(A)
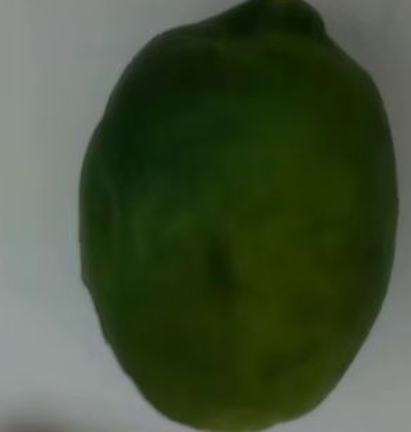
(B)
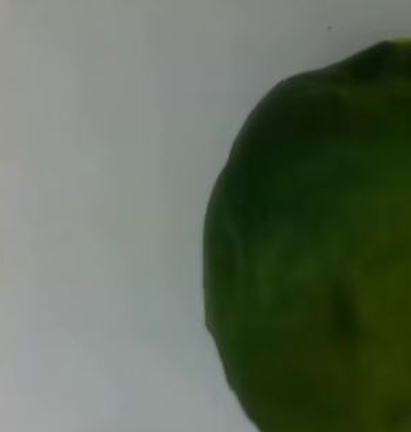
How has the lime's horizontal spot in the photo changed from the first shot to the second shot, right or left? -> right
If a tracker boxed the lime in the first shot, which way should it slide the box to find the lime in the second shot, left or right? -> right
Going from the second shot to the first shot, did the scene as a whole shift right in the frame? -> no
